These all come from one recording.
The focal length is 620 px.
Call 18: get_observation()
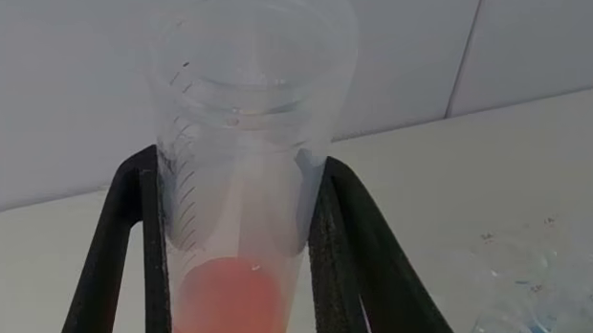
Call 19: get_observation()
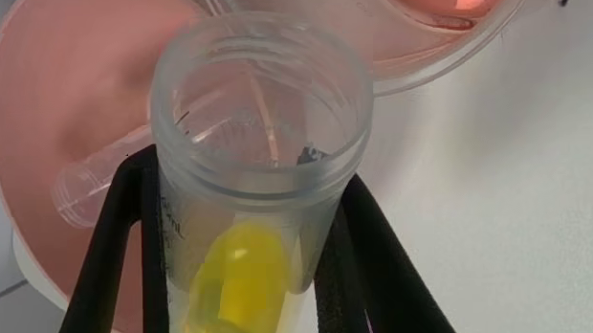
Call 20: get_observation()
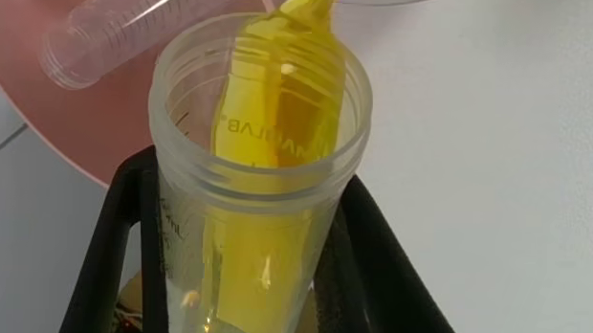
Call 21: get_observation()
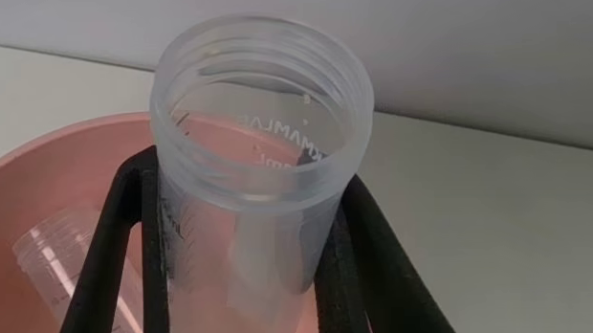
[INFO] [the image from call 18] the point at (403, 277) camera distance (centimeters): 9
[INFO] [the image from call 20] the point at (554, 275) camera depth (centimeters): 29
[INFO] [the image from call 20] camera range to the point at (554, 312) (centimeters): 30
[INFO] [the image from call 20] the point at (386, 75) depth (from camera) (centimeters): 26
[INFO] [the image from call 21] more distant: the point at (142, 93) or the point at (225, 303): point at (142, 93)
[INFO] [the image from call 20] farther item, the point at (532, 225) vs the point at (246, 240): point at (532, 225)
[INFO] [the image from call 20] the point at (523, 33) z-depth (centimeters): 23
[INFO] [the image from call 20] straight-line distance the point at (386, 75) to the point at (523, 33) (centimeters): 5
